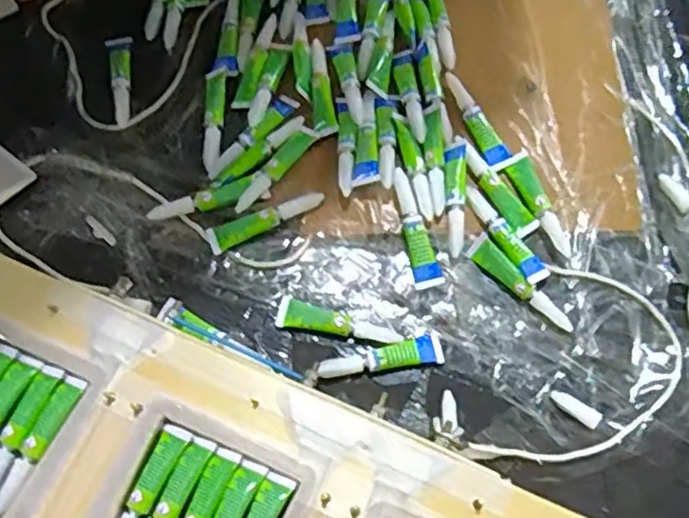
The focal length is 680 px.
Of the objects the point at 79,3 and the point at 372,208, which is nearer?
the point at 372,208

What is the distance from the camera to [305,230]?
18.25 inches

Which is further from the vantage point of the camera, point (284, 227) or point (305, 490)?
point (284, 227)

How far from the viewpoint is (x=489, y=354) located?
0.437 m

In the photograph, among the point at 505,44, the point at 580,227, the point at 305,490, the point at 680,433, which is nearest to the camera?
the point at 305,490

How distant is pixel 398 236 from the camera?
45.6 centimetres

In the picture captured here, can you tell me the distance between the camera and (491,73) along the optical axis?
1.648ft

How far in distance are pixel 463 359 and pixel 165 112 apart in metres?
0.280

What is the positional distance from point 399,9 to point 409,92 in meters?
0.077

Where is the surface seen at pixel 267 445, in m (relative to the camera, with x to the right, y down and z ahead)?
(-0.043, 0.105, 0.381)

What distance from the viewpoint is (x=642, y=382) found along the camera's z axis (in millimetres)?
427

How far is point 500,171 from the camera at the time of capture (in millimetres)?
472

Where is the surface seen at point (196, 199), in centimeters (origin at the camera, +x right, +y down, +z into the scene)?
(-10.1, -4.1, 46.4)

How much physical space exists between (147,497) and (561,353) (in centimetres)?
26.5

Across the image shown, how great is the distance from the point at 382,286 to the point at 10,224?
0.258 metres

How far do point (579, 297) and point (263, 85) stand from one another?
0.875ft

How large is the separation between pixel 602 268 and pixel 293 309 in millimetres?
209

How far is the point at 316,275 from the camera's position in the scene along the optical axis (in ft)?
1.503

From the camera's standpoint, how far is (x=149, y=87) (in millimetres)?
509

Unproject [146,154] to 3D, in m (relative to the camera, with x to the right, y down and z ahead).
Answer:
(-0.144, -0.075, 0.490)

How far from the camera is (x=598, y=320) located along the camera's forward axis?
0.444 meters

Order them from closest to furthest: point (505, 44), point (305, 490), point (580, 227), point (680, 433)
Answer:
point (305, 490) < point (680, 433) < point (580, 227) < point (505, 44)
